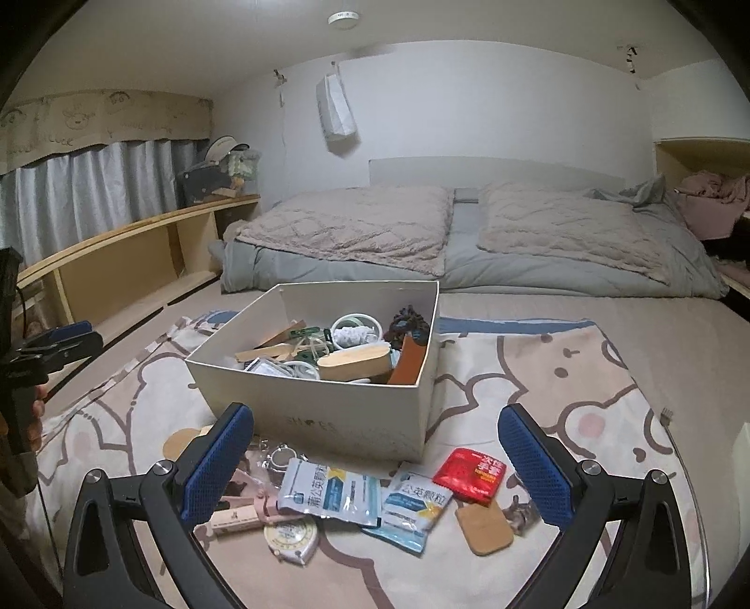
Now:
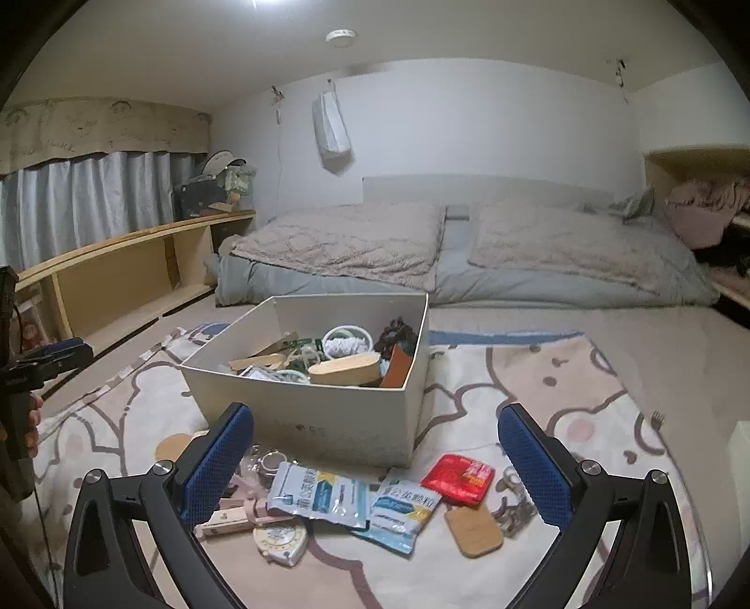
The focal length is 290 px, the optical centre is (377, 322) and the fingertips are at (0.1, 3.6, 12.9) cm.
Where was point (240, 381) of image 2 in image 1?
[245, 376]
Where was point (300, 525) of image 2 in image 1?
[311, 523]
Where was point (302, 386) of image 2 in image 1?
[310, 382]
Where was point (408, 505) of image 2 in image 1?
[420, 502]
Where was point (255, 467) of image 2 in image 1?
[264, 464]
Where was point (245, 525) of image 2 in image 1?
[256, 524]
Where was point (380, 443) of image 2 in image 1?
[391, 439]
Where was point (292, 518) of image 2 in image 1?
[303, 516]
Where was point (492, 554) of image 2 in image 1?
[502, 552]
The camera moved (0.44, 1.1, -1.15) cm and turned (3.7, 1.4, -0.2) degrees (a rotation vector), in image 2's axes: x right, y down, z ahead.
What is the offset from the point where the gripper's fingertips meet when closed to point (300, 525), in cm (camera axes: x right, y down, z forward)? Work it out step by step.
In image 1: (311, 523)
Lens distortion: large, but it has little effect on this depth
Corrected for the turn = (311, 523) rotated by (-3.7, -1.4, 0.2) degrees = (299, 553)
Disparity in y = 553 - 525 = 28 px
Pixels from centre = 553 - 322 = 231 px
Depth = (focal length * move down - pixels from centre * move ahead) / disparity = (290 * 1.1 - 231 * (-1.15)) / 28 = (319 - (-265.65)) / 28 = 584.65 / 28 = 20.9 cm
Right of the camera: about -7.0 cm
Down from the camera: about 18.5 cm
From the fingertips = (right, down, depth) - fingertips = (-7.0, 18.5, 20.9) - (0.1, 3.6, 12.9) = (-7.1, 14.9, 8.0) cm
Would closing now pinch that exact spot? no
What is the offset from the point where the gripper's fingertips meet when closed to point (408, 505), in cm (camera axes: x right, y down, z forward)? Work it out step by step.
In image 1: (420, 502)
Lens distortion: large, but it has little effect on this depth
Corrected for the turn = (420, 502) rotated by (-3.7, -1.4, 0.2) degrees = (414, 529)
Disparity in y = 529 - 505 = 24 px
Pixels from centre = 529 - 322 = 207 px
Depth = (focal length * move down - pixels from centre * move ahead) / disparity = (290 * 1.1 - 207 * (-1.15)) / 24 = (319 - (-238.05)) / 24 = 557.05 / 24 = 23.2 cm
Right of the camera: about 2.9 cm
Down from the camera: about 17.2 cm
From the fingertips = (right, down, depth) - fingertips = (2.9, 17.2, 23.2) - (0.1, 3.6, 12.9) = (2.8, 13.6, 10.3) cm
Would closing now pinch that exact spot? no
